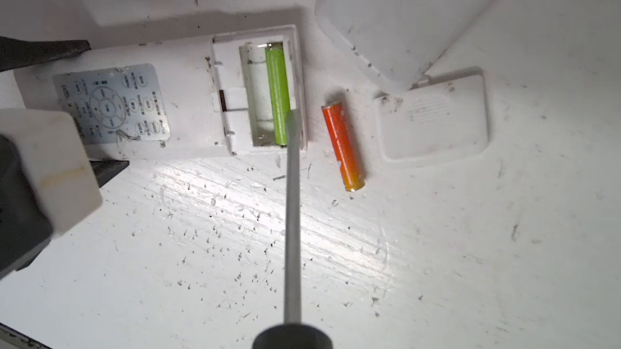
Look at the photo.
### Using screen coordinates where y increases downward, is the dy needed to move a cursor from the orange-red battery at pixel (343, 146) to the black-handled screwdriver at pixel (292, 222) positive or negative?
positive

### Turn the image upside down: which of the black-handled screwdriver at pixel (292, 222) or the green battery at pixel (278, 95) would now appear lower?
the green battery

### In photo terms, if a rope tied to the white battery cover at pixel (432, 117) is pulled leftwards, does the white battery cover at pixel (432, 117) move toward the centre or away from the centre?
toward the centre

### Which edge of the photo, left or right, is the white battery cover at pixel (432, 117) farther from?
left

